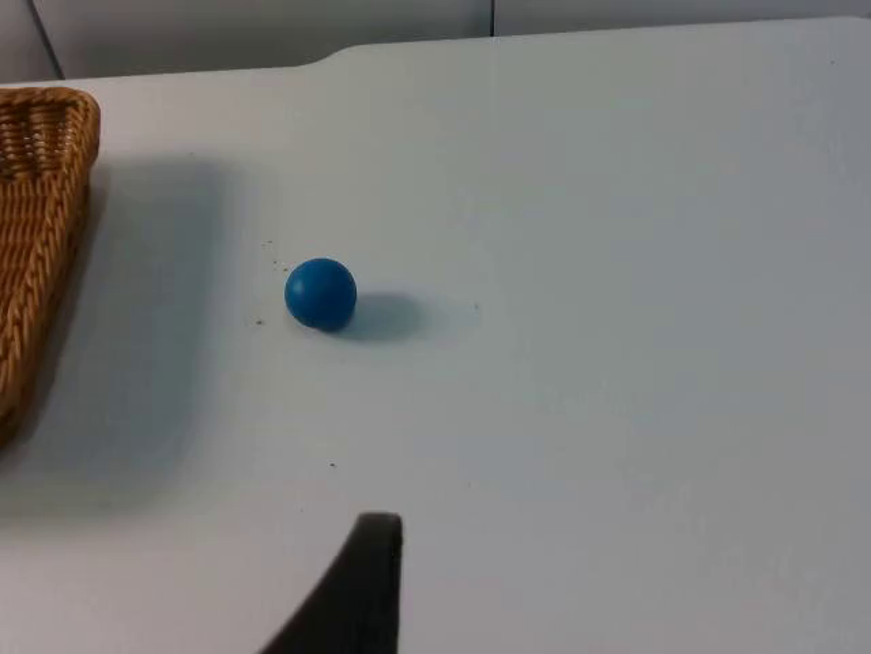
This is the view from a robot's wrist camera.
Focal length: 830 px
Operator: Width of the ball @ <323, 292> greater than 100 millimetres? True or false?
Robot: false
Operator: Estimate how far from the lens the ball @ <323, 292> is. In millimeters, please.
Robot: around 457 millimetres
